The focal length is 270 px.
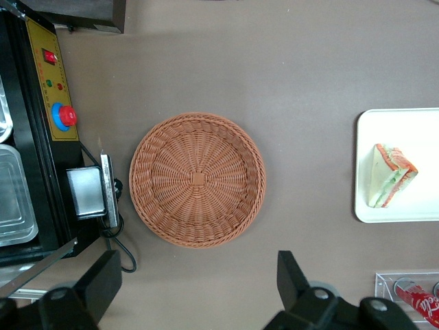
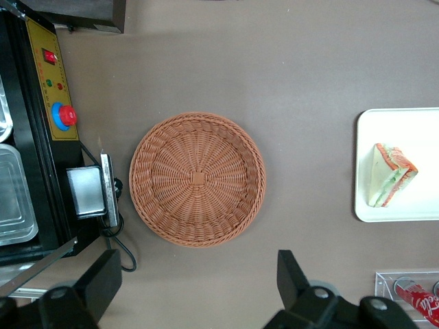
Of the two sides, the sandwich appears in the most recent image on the right.
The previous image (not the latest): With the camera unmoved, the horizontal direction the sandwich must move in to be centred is left.
